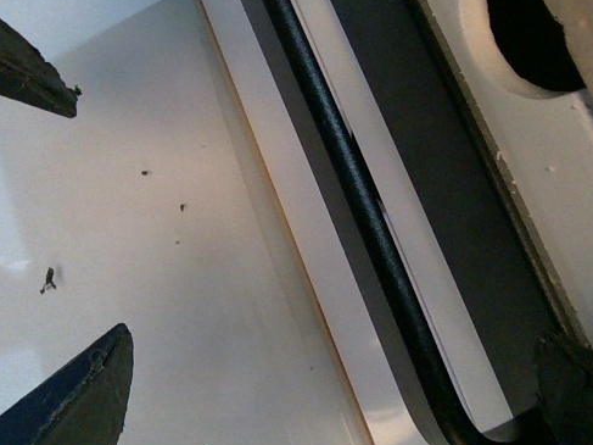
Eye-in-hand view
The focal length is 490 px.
1. What's the range from the camera to the spot at pixel [291, 50], in centimeters? Leave out the unit.
11.3
2. Estimate depth: the bar at [364, 205]. Use centimeters. Leave out the unit.
10.5
3. For the spot at pixel [61, 103] and the spot at pixel [262, 227], which is farther from the camera?
spot at pixel [262, 227]
4. Farther one, the spot at pixel [426, 189] or the spot at pixel [589, 228]?
spot at pixel [426, 189]
5. Between the spot at pixel [542, 257] and the bar at [364, 205], how far is it, in centimeters? Leave out the unit.
3.9
6. distance from the spot at pixel [426, 189] to the spot at pixel [61, 103], in centimeters? Leave out the unit.
9.2
